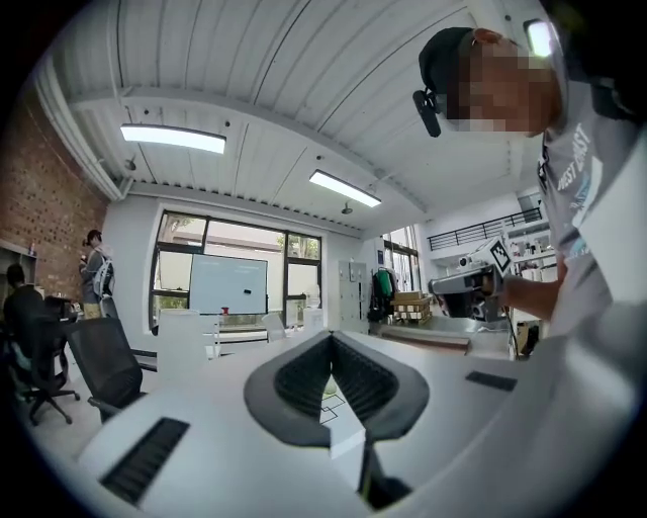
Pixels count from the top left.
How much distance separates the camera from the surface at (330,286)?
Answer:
3.35 metres.
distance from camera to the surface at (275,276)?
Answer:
3.18 metres.
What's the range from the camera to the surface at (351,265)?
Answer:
3.40 metres.
